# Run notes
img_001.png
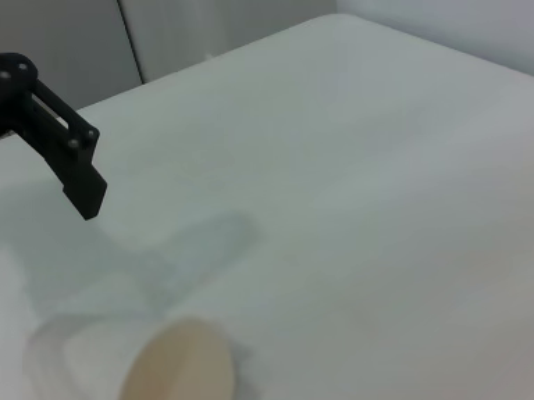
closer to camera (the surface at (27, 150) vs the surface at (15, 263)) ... The surface at (15, 263)
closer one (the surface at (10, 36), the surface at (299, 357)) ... The surface at (299, 357)
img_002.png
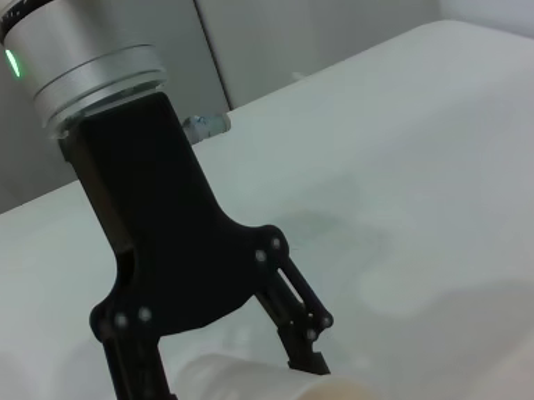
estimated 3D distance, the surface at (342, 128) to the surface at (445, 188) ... 6 inches
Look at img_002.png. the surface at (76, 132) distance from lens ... 12 inches
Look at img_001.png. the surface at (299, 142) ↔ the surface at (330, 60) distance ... 6 inches
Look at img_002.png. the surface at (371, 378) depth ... 17 inches
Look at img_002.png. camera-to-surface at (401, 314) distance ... 18 inches
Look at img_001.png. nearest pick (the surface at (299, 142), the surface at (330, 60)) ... The surface at (299, 142)
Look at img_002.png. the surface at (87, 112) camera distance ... 12 inches
